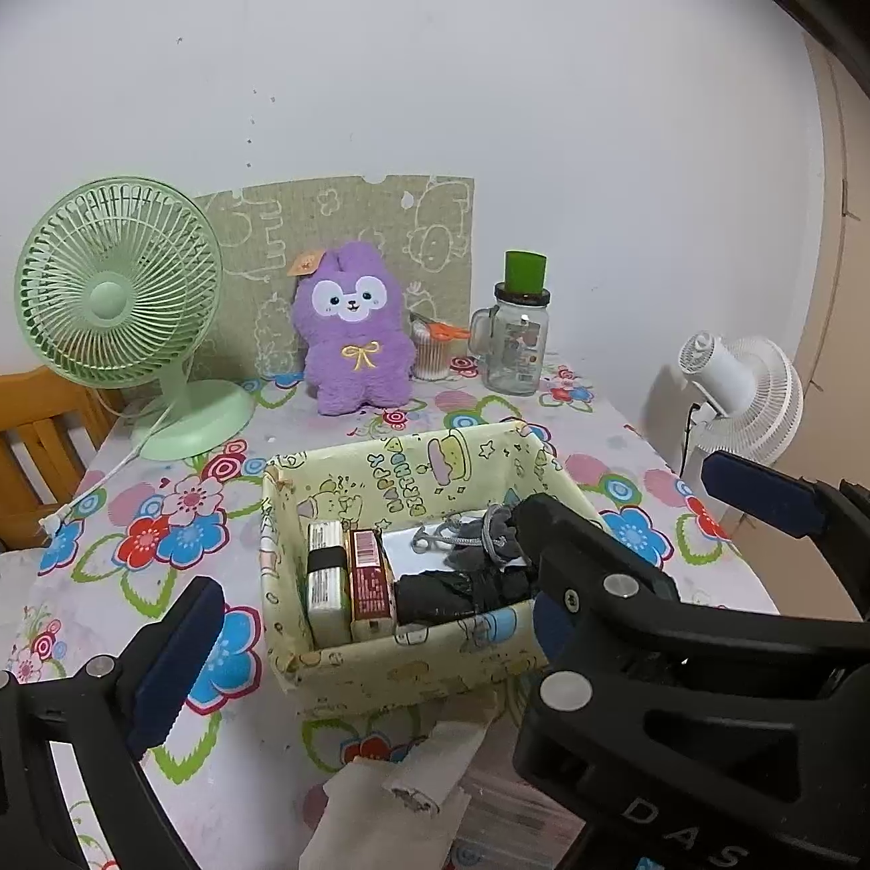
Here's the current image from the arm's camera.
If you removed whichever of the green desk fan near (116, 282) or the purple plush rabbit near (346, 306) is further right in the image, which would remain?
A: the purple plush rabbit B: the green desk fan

B

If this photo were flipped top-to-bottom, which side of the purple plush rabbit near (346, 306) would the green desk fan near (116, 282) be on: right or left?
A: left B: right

A

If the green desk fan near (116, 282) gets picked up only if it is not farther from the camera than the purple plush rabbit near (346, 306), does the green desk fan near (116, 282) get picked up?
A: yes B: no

A

